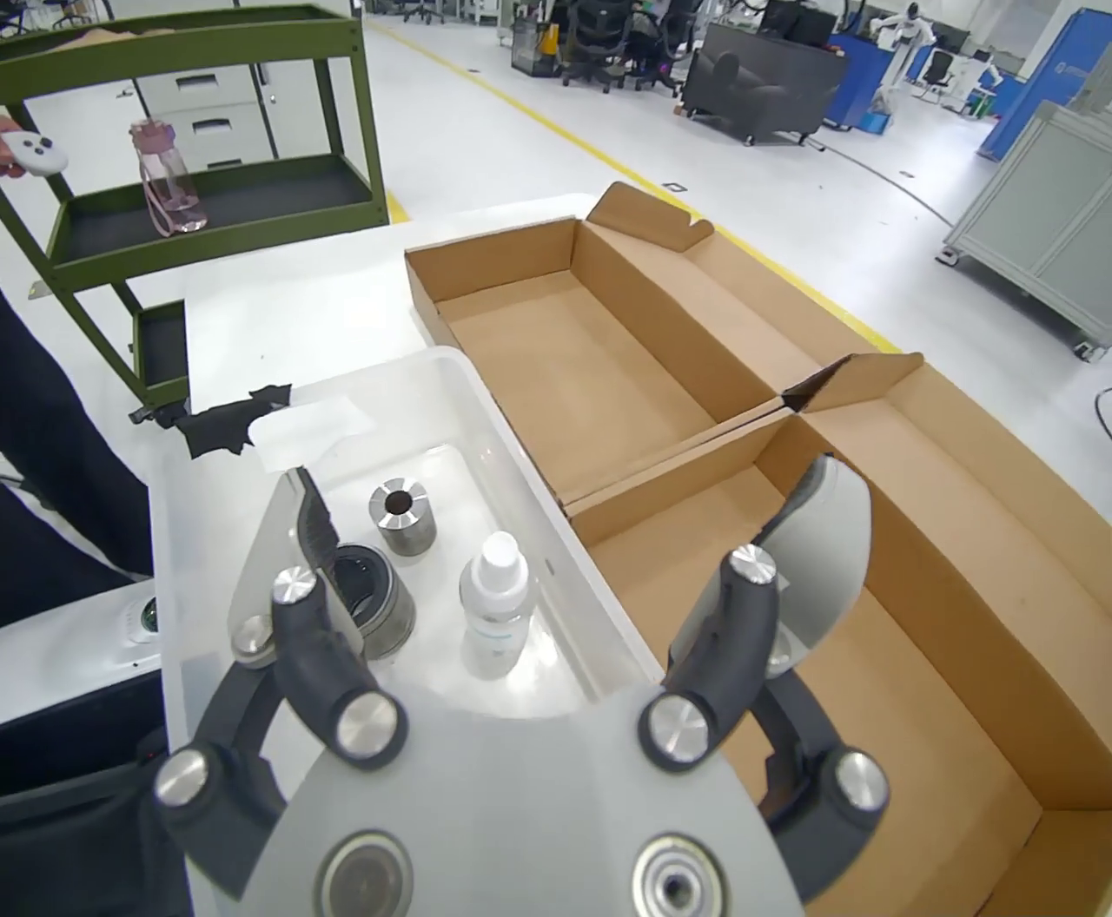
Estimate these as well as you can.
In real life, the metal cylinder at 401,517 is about 0.058 m long.
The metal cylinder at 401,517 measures 0.034 m across.
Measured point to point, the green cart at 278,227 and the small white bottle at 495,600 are 1.012 m apart.
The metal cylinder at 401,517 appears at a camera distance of 0.270 m.
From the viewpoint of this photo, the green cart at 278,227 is 0.868 m away.
